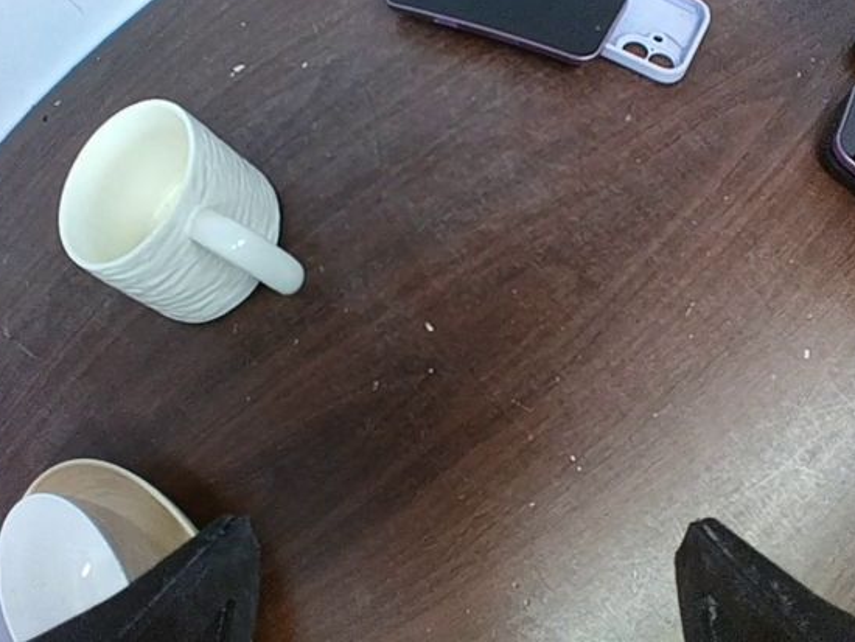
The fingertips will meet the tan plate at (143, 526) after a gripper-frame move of 16.9 cm left, 11.8 cm down and 8.3 cm forward.
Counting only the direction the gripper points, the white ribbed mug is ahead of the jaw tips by 13.5 cm.
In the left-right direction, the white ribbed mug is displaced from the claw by 12.4 cm left.
